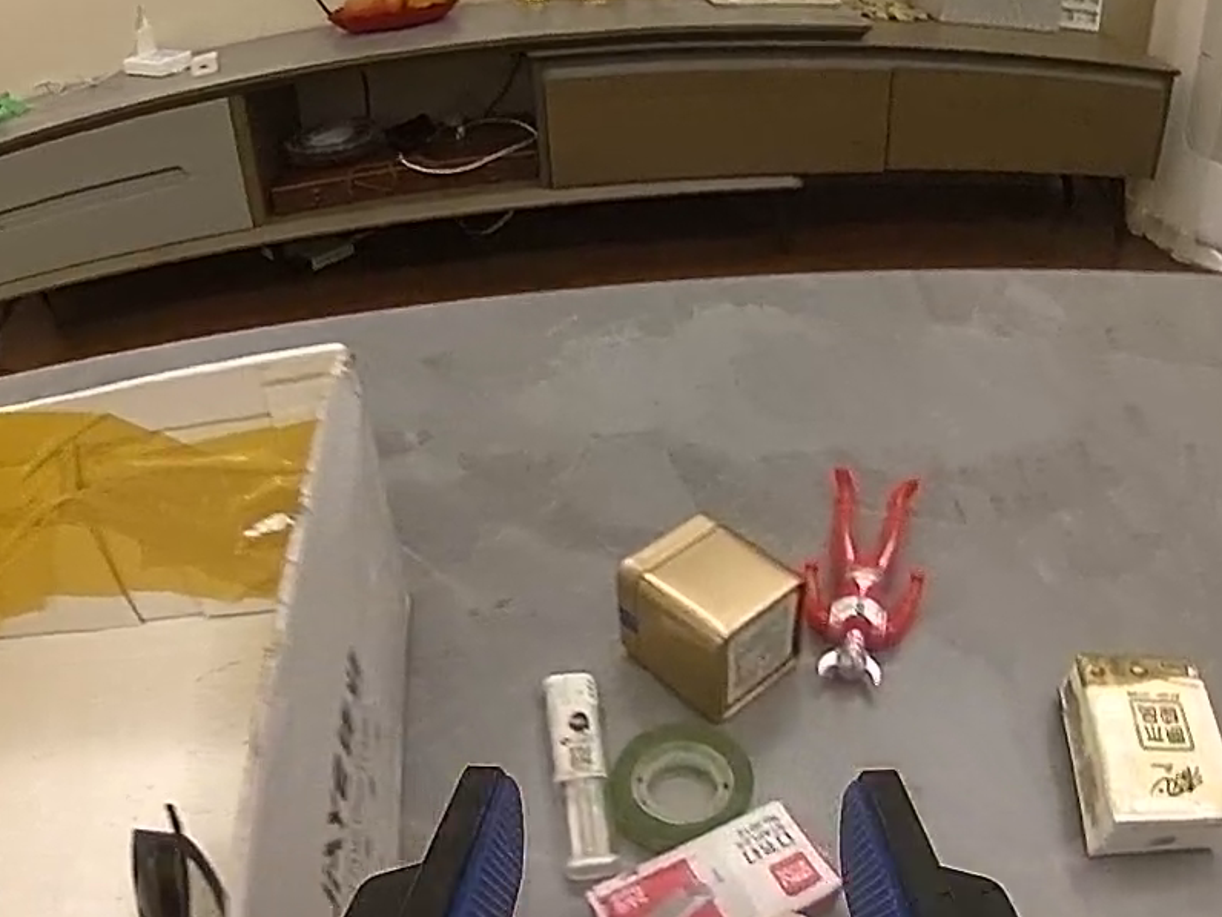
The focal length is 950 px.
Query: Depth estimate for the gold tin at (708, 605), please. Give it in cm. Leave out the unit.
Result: 31.8
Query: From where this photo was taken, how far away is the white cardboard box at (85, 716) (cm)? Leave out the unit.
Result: 33.1
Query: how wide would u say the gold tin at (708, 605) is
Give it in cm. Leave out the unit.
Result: 7.0
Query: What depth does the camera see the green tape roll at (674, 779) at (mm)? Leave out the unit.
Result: 319
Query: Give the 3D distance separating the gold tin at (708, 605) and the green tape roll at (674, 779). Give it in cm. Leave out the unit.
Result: 6.1
